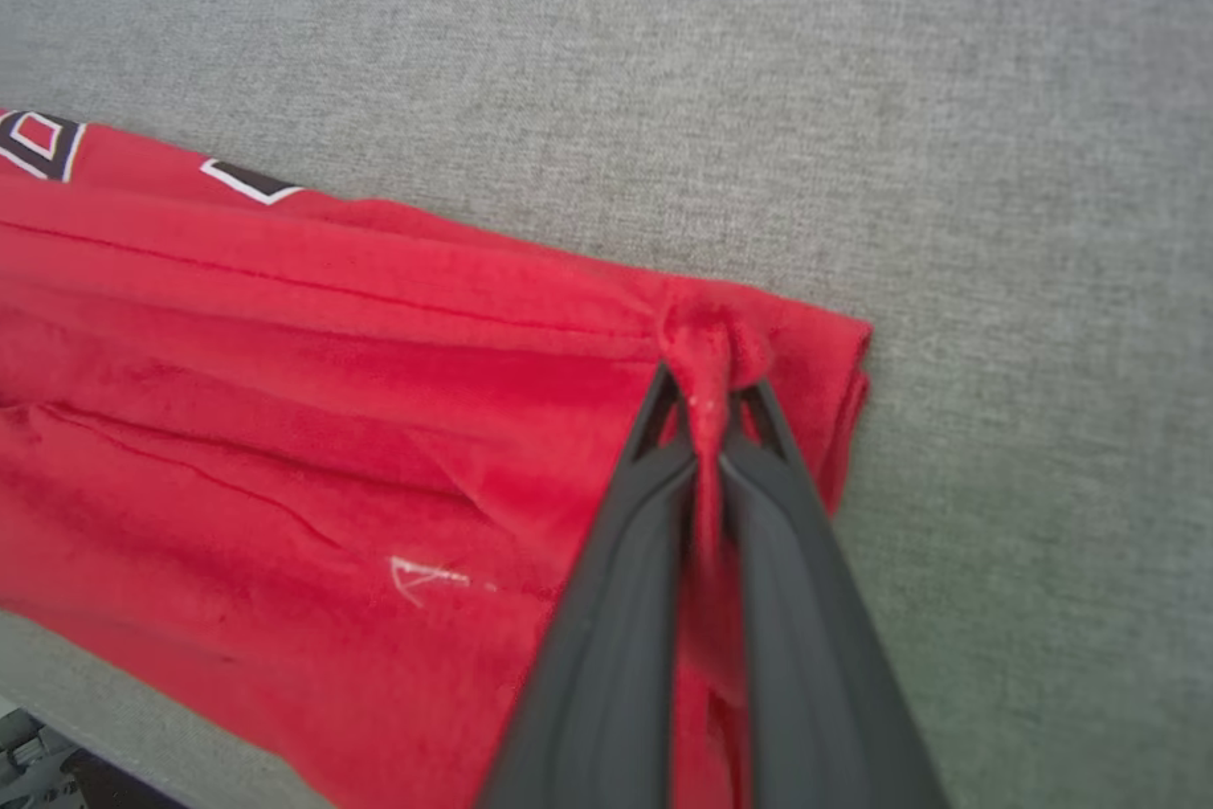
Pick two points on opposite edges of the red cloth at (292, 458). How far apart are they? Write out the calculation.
Real size: about 13.2 cm
Opposite edges: (215, 722), (368, 200)
Apparent size = sqrt((368 - 215)^2 + (722 - 200)^2) = 544 px
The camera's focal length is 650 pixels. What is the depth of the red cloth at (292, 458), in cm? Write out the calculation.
Distance from the camera = focal length * real size / apparent size = 650 * 13.2 / 544 = 15.8 cm
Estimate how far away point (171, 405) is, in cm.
16.6
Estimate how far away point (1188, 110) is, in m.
0.132
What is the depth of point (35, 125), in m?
0.198
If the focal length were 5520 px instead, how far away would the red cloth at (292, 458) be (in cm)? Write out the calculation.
Distance from the camera = focal length * real size / apparent size = 5520 * 13.2 / 544 = 133.9 cm
